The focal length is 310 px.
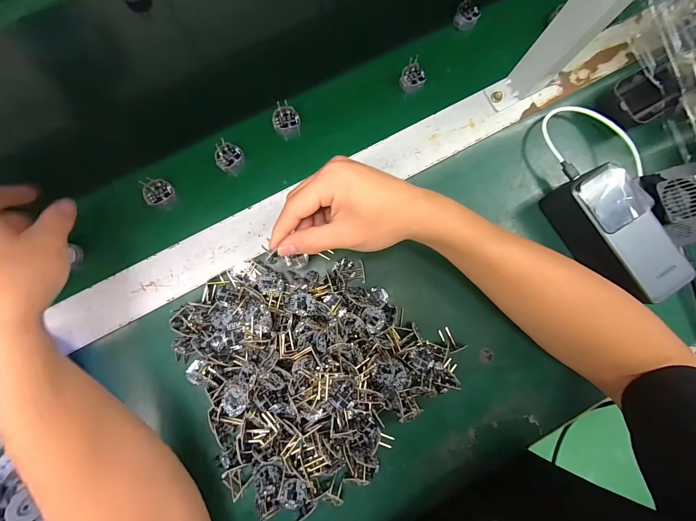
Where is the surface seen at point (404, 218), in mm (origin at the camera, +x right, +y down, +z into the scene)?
(43, -32, 237)

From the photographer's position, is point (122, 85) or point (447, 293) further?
point (122, 85)

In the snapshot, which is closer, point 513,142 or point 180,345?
point 180,345

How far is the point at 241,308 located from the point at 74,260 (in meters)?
0.188

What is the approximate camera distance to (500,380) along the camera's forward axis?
31.5 centimetres

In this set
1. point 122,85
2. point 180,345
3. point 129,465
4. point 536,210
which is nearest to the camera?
point 129,465

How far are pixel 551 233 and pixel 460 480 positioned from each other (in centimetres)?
26.7

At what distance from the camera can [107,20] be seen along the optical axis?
716mm

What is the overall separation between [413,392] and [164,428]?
0.260 meters

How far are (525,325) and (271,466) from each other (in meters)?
0.272

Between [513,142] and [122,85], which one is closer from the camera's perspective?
[513,142]

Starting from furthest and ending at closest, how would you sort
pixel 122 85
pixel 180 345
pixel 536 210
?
pixel 122 85 → pixel 536 210 → pixel 180 345

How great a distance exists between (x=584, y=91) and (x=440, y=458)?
42.6 cm

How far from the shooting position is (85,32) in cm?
70.7

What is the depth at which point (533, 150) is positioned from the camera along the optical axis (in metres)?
0.339

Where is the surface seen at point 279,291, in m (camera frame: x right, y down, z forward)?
(-0.065, 0.029, 0.291)

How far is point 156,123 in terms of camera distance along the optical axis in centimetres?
69.6

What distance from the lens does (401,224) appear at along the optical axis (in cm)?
23.8

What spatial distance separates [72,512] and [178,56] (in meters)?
0.797

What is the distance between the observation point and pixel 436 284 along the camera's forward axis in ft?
1.042

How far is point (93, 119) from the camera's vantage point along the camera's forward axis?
788 millimetres

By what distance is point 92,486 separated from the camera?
0.209 metres

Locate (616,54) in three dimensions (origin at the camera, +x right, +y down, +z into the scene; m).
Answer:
(0.302, -0.231, 0.347)
